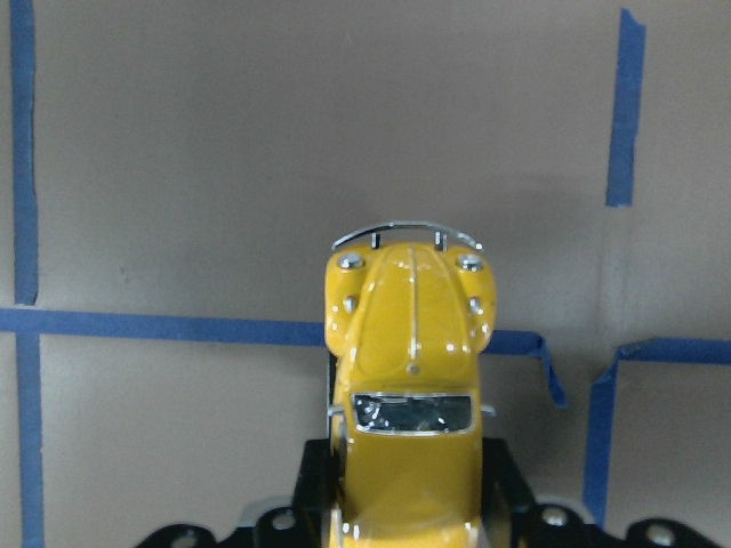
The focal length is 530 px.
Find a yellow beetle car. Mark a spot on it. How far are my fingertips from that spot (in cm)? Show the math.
Where the fingertips would meet: pixel (409, 465), depth ~ 16.0 cm
Yellow beetle car: pixel (409, 305), depth ~ 13.3 cm
Forward = object depth - fingertip depth = 13.3 - 16.0 = -2.7 cm
Right of the fingertips ~ -0.2 cm
Down from the fingertips ~ -5.0 cm
Straight-line distance = sqrt(forward**2 + right**2 + down**2) = sqrt((-2.7)**2 + (-0.2)**2 + (-5.0)**2) = 5.7 cm
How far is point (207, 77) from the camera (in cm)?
21.2
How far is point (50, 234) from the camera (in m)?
0.22
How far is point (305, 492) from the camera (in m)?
0.12
